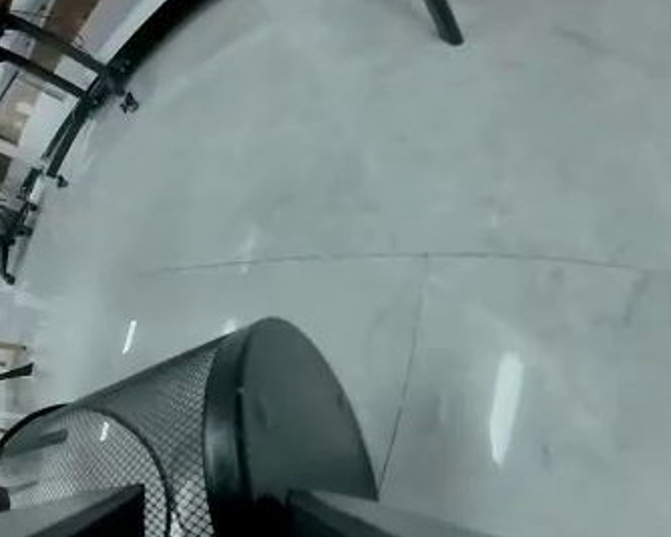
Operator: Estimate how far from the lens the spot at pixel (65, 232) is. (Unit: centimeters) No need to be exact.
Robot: about 86 cm
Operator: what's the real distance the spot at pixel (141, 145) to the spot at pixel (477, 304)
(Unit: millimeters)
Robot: about 839 mm
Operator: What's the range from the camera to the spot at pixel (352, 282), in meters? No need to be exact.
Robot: about 0.30 m
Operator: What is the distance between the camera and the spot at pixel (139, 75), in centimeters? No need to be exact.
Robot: about 105 cm
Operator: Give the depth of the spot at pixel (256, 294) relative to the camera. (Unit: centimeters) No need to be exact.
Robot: about 34 cm
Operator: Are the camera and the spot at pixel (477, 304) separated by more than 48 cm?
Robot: nope
